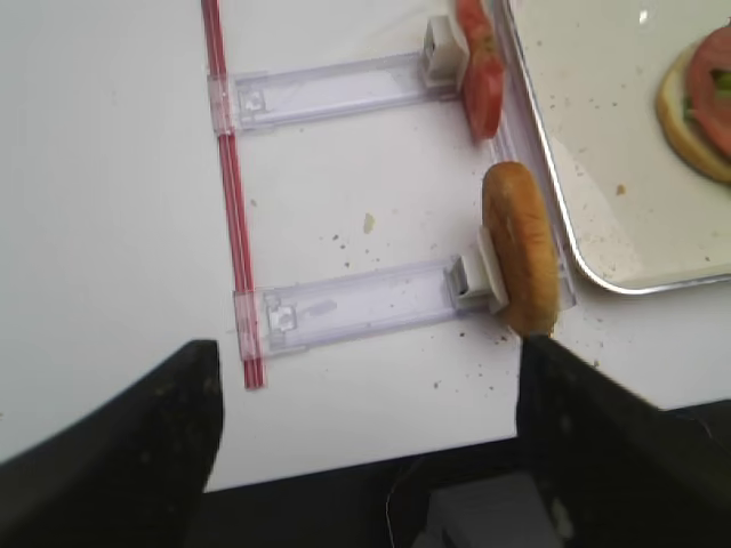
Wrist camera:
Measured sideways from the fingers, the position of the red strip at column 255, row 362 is 6 cm to the left.
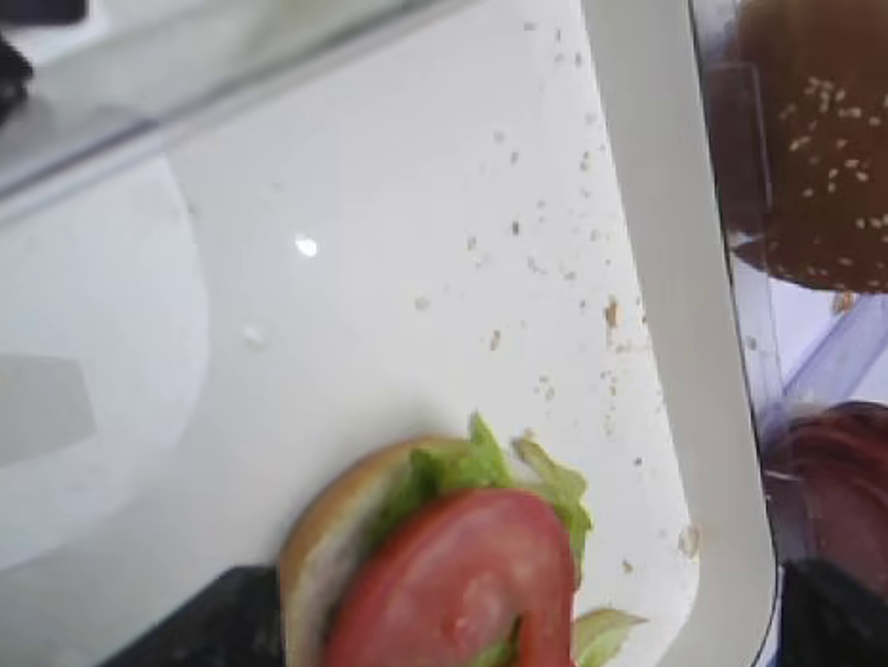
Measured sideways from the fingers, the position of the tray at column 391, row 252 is 3 cm to the left.
